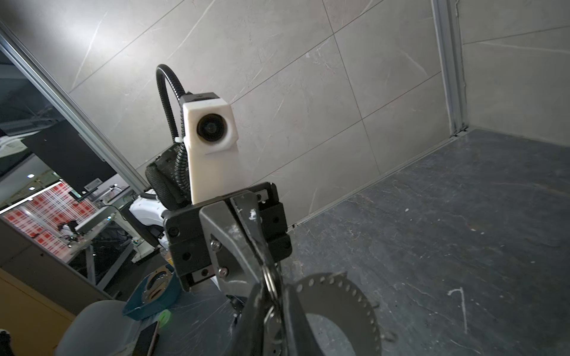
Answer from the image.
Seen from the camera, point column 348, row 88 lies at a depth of 24.4 inches.
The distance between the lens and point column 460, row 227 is 16.5 inches.
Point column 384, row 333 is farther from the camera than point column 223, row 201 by 7.9 inches.
